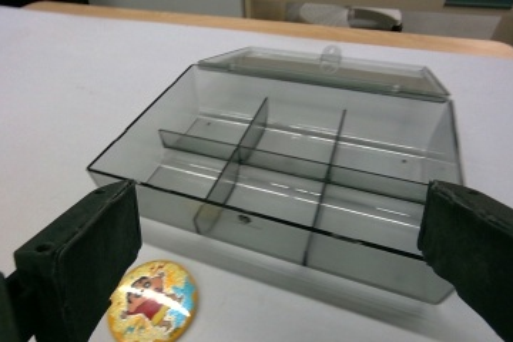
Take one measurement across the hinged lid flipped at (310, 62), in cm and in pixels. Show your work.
Physical size ≈ 19.6 cm
Opposite edges: (233, 52), (436, 80)
Size in pixels = √((436 - 233)² + (80 - 52)²) = 205 px
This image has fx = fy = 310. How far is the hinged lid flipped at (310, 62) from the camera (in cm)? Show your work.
Depth = focal length × physical size / size in pixels = 310 × 19.6 / 205 = 29.6 cm
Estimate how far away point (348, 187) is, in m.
0.19
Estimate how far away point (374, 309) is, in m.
0.15
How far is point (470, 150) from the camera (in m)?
0.22
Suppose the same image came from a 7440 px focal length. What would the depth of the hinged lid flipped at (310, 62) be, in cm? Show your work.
Depth = focal length × physical size / size in pixels = 7440 × 19.6 / 205 = 711.3 cm
